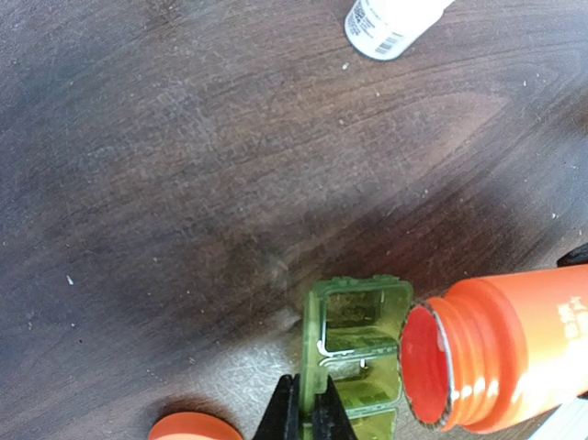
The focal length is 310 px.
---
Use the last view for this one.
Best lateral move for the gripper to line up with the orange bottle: right.
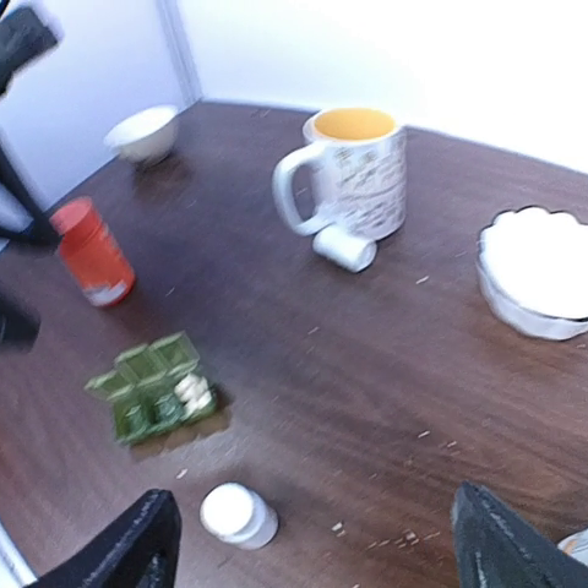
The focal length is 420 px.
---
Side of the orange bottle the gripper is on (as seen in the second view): right
